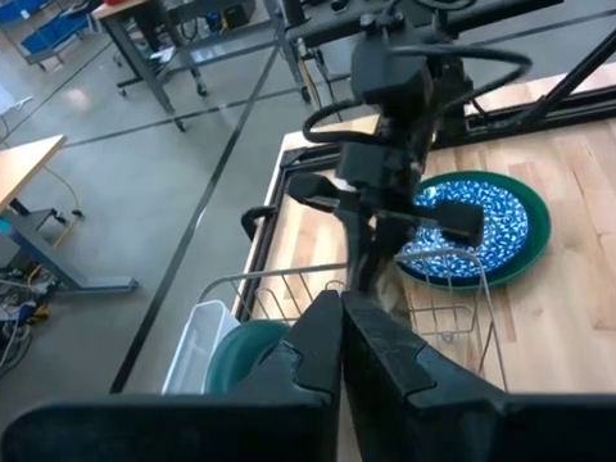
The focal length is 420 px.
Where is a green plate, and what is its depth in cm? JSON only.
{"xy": [249, 342], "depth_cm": 47.7}
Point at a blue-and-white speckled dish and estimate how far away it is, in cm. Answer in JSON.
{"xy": [506, 213], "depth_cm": 64.0}
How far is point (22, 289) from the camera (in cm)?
246.0
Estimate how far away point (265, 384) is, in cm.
6.0
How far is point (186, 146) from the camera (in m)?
3.089
